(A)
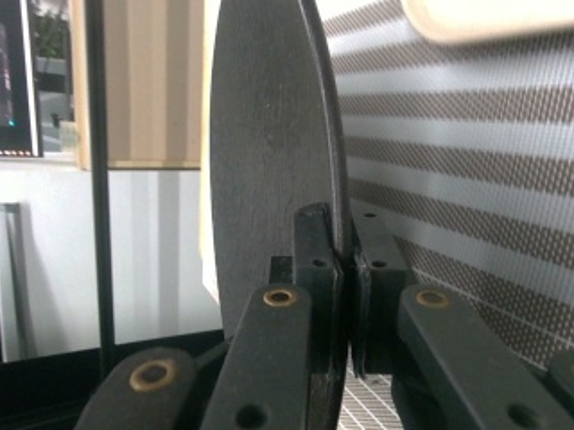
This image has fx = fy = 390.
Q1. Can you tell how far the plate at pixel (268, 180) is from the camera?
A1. 18.1cm.

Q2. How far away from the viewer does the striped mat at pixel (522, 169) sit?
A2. 13.4cm.

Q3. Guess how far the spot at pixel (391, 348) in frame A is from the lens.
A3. 8.0cm.

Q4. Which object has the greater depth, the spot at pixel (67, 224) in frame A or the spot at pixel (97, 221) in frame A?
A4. The spot at pixel (67, 224) in frame A.

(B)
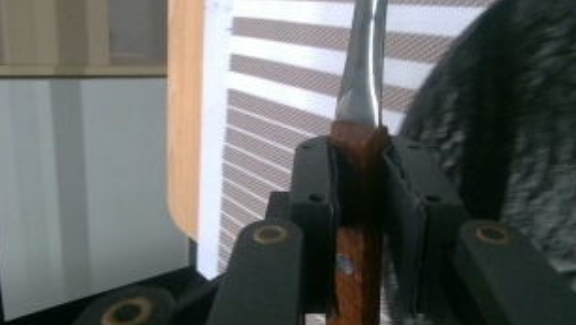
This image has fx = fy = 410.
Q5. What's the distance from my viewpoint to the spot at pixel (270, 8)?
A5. 22.9cm.

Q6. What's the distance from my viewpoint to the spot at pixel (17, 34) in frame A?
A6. 147.9cm.

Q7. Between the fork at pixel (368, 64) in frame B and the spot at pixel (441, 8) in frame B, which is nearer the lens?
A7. The fork at pixel (368, 64) in frame B.

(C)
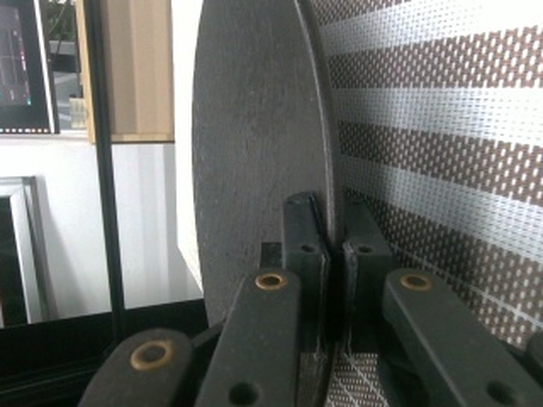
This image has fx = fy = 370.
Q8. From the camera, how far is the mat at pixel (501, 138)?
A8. 7.8cm.

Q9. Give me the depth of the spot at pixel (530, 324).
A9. 7.6cm.

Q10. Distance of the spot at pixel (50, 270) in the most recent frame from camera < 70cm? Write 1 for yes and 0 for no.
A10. 0

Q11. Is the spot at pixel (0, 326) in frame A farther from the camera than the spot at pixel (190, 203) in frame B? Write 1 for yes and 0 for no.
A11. 1

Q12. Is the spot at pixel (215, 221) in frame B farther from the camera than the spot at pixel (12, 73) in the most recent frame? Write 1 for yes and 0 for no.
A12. 0

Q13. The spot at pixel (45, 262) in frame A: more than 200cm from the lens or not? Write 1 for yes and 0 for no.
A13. 0

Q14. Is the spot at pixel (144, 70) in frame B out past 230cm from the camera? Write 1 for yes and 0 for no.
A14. 0

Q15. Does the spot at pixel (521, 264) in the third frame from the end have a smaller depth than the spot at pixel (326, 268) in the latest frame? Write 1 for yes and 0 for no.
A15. 0

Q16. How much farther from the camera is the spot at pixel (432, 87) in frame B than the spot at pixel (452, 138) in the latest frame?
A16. 4.9cm.

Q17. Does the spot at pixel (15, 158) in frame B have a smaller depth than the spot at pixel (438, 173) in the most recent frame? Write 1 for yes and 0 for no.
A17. 0

